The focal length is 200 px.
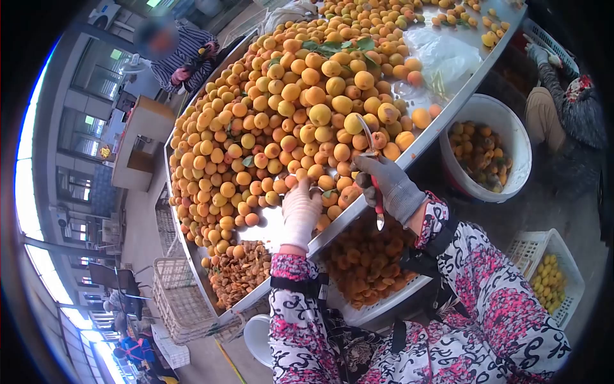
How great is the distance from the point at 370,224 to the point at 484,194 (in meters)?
0.370

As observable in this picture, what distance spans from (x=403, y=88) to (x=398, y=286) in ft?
1.851

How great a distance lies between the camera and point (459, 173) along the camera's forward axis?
388 mm

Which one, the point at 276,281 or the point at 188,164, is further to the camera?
the point at 188,164

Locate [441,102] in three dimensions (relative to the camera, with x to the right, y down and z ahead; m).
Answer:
(0.309, -0.232, 0.366)

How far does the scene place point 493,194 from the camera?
0.345 m

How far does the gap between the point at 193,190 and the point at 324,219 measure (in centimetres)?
44.6

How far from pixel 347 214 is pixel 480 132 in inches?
22.95

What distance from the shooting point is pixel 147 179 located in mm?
2050

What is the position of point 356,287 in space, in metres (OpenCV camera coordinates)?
(0.129, 0.286, 0.559)

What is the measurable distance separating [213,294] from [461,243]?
29.15 inches

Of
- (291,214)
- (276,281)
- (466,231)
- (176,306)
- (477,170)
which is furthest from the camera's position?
(176,306)

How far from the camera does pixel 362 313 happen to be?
1.804 feet

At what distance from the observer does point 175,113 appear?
2.380m

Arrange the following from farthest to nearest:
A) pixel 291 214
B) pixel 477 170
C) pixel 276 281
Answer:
pixel 477 170
pixel 291 214
pixel 276 281

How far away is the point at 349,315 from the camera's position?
22.40 inches

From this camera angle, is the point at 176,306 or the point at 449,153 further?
the point at 176,306

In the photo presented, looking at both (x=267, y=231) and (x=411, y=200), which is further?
(x=267, y=231)

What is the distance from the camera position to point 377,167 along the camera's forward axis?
281 millimetres

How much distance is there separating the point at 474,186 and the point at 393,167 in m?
0.285

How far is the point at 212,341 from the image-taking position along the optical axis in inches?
29.24

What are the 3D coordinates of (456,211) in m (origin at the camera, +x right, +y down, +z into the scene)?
(0.582, 0.062, 0.660)

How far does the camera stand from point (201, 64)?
2.985 feet
